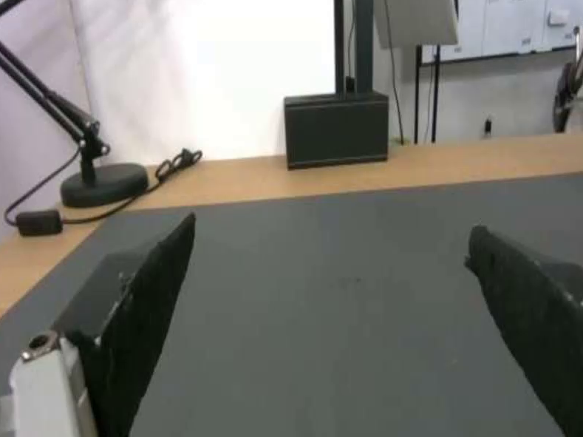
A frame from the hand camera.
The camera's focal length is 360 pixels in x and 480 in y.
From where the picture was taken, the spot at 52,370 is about 0.070 meters away.
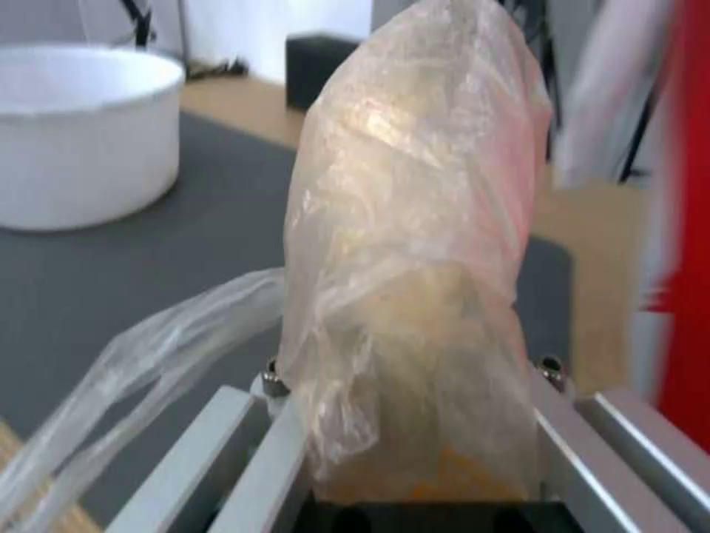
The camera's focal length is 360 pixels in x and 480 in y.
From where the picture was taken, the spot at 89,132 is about 0.306 meters away.
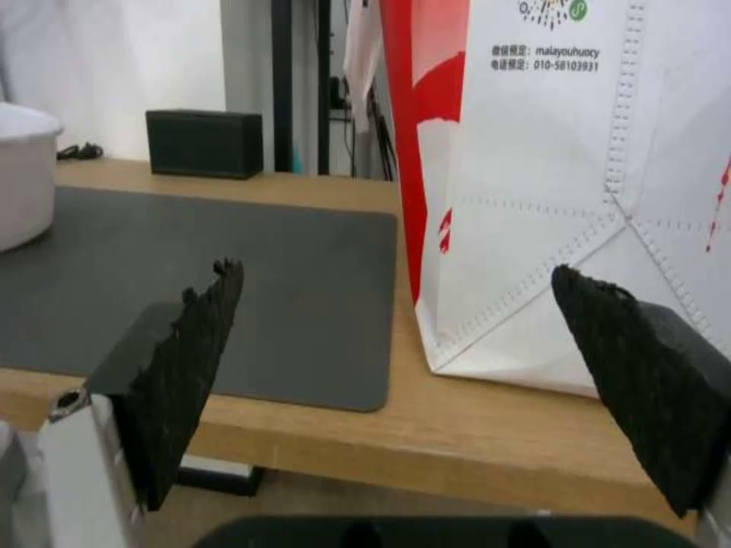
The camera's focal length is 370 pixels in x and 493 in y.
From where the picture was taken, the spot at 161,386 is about 0.084 meters away.
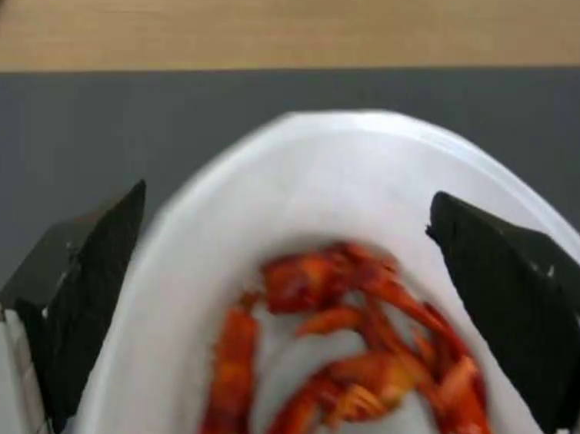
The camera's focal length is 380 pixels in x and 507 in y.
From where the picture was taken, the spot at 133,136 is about 0.286 meters away.
